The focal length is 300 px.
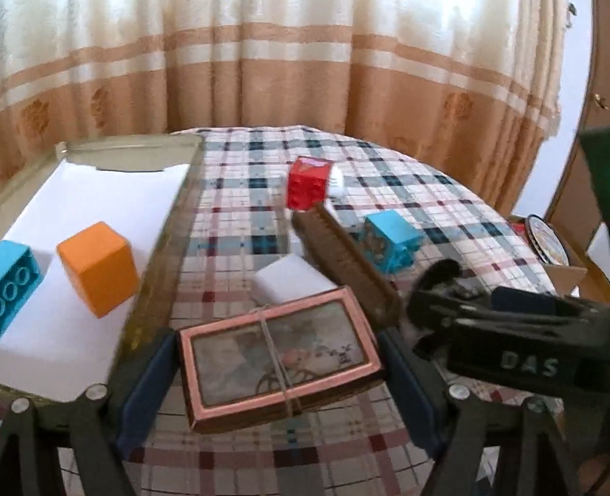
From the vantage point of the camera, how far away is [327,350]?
0.10 m

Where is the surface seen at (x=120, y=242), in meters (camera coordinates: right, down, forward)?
(-0.107, -0.003, 0.148)

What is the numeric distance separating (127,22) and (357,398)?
0.66 meters

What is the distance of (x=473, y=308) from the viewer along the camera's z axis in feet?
0.38

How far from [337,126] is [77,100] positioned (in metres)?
0.48

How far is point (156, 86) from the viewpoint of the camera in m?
0.41

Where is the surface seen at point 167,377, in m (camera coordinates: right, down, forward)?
(-0.048, 0.046, 0.088)

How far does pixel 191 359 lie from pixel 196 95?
494 mm

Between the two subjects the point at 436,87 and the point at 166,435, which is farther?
the point at 436,87

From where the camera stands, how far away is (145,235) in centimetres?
21.4

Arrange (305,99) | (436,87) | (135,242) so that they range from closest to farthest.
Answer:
1. (135,242)
2. (305,99)
3. (436,87)

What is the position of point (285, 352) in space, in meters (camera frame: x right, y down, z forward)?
(-0.006, 0.037, 0.100)

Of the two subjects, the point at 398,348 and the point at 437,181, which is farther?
the point at 437,181

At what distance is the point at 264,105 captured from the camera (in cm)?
46.7

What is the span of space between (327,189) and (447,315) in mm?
130

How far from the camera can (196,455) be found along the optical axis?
0.354ft

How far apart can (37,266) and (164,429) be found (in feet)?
0.50

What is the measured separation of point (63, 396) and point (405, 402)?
0.17m

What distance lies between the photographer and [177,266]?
18.9cm

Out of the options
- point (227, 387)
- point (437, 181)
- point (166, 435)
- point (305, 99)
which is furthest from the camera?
point (305, 99)

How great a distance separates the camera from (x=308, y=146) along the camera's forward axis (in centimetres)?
40.3

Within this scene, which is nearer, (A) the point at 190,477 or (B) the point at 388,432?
(A) the point at 190,477

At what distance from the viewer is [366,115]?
52.5 centimetres
